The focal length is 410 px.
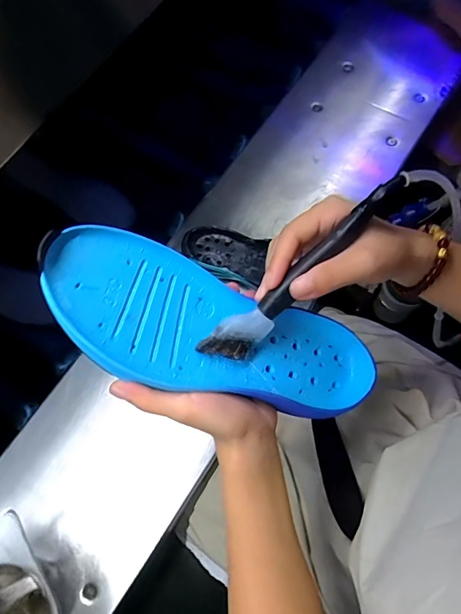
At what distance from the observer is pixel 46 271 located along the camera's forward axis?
24.6 centimetres

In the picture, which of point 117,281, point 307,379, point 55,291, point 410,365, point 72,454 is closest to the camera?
point 55,291

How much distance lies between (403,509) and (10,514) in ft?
1.602

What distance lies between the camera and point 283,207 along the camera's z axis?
0.663 m

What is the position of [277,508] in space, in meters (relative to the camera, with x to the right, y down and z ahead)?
(0.034, 0.147, 0.299)

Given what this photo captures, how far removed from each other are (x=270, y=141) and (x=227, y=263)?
0.796 ft

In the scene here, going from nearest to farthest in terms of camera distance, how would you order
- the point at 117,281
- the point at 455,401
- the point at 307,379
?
the point at 117,281, the point at 307,379, the point at 455,401

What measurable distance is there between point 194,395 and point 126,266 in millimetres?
100

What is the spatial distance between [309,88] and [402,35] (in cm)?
25.1

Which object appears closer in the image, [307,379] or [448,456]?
[448,456]

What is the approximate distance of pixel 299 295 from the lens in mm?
275

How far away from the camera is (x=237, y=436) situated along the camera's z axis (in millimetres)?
284

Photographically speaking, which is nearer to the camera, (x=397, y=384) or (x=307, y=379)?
(x=307, y=379)

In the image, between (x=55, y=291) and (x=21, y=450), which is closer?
(x=55, y=291)

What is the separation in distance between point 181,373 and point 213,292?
6.5 cm

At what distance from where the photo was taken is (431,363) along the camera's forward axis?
522mm

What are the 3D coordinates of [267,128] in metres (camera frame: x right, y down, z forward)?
(0.062, -0.303, 0.696)

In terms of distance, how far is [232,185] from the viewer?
26.71 inches

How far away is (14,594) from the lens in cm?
44.1

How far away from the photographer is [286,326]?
1.086 ft

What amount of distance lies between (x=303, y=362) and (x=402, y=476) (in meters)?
0.112

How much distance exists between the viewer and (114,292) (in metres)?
0.277

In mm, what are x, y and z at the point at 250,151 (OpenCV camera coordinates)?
(33, -261, 689)
